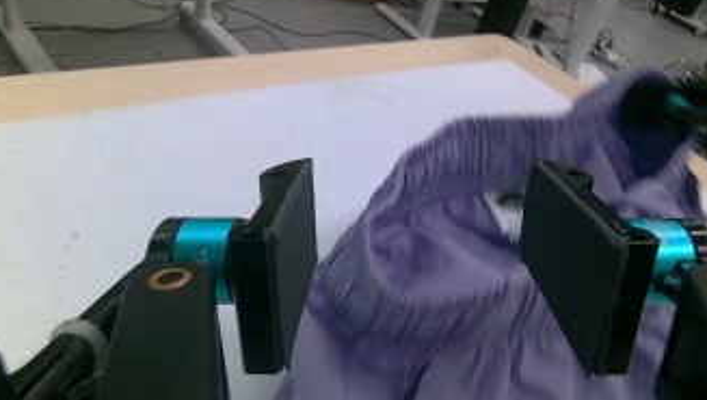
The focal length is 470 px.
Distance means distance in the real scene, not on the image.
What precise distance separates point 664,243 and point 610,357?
2.1 centimetres

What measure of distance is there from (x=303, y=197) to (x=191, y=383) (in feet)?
0.174

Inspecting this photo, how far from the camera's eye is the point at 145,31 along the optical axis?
1.688 meters

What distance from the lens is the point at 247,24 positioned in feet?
6.285

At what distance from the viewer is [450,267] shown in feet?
0.730

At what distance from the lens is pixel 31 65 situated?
1.330 m

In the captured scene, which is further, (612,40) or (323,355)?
(612,40)

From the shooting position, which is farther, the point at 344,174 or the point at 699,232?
the point at 344,174

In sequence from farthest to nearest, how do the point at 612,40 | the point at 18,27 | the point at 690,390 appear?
the point at 612,40 → the point at 18,27 → the point at 690,390

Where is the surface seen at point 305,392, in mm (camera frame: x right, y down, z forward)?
(-17, 71, 174)

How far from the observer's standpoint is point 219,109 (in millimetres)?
303

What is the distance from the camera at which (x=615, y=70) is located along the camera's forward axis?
2.490 m

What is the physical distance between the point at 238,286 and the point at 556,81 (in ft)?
1.675

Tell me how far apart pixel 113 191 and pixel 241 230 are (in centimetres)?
18.0

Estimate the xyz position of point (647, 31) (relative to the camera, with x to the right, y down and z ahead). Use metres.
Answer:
(2.174, -1.247, 3.315)

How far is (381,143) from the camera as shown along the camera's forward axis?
1.038 feet

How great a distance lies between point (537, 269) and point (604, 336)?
0.085 ft

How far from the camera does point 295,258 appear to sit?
9.1 centimetres

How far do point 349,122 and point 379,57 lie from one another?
153 millimetres

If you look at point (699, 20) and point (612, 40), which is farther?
point (699, 20)

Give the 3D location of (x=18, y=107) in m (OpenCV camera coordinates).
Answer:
(-0.184, -0.051, 0.266)

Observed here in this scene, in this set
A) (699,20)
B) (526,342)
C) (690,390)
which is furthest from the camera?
(699,20)

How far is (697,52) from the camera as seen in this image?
10.490 feet
